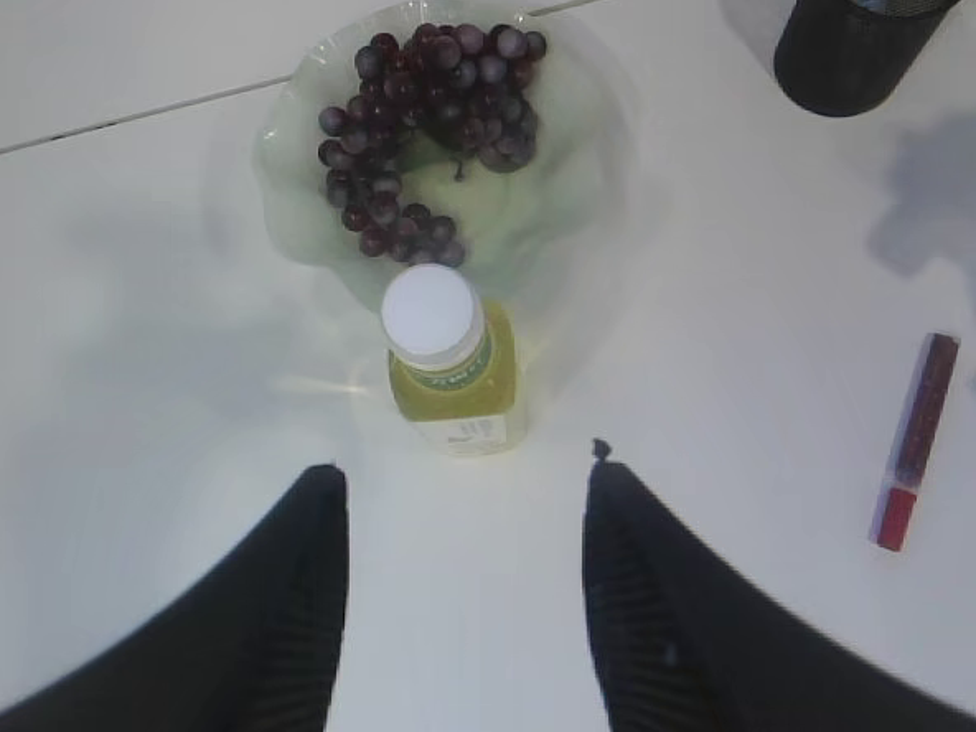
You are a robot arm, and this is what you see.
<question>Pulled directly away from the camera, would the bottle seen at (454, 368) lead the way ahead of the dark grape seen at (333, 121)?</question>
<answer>No</answer>
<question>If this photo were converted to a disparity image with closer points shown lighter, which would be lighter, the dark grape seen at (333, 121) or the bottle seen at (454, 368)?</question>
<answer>The bottle</answer>
